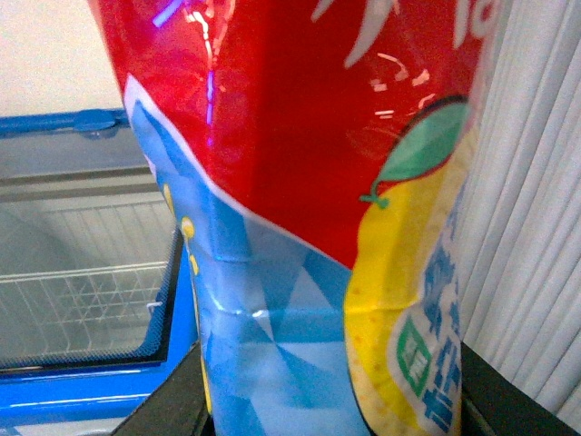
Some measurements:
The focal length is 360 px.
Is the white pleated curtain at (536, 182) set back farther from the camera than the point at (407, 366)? yes
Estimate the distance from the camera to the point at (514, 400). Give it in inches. Its depth is about 2.5 inches.
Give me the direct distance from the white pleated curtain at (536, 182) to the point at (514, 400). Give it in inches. It's about 20.5 inches.
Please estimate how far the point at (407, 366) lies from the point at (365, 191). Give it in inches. That's roughly 1.2 inches.
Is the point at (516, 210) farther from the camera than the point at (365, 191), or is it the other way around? The point at (516, 210) sits farther back.
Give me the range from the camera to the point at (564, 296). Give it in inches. Close to 18.2 inches.
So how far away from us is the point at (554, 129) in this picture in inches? 17.6 inches, roughly.
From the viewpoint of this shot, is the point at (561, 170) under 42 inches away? yes
